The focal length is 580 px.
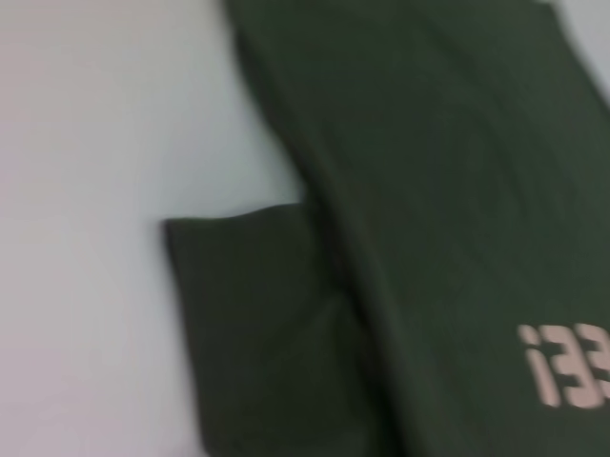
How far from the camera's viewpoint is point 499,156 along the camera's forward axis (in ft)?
1.536

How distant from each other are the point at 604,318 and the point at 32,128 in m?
0.393

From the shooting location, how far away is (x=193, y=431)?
0.225m

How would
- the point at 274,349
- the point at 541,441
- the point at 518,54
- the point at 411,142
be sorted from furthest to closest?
the point at 518,54
the point at 411,142
the point at 541,441
the point at 274,349

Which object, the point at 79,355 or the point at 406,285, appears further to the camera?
the point at 406,285

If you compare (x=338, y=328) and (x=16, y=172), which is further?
(x=338, y=328)

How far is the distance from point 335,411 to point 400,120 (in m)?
0.231

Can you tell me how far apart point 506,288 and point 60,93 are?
28.7cm

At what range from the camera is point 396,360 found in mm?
294

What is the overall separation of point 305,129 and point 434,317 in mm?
135

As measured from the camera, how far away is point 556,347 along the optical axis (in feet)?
1.230

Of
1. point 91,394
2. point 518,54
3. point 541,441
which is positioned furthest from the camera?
point 518,54

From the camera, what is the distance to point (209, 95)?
32.7 cm

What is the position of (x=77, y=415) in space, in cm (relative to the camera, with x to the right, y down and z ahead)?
(-7.8, 6.4, 20.6)

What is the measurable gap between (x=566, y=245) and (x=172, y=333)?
0.335 meters

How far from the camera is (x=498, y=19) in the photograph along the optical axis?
63.1 centimetres

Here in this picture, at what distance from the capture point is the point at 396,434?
0.906 feet

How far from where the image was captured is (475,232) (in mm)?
394

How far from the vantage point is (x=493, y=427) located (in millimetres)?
306

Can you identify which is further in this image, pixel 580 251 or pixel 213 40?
pixel 580 251

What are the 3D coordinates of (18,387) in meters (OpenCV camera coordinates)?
(-0.096, 0.053, 0.200)

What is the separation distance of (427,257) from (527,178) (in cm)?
17.2

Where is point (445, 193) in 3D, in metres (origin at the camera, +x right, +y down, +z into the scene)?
(0.101, -0.027, 0.400)
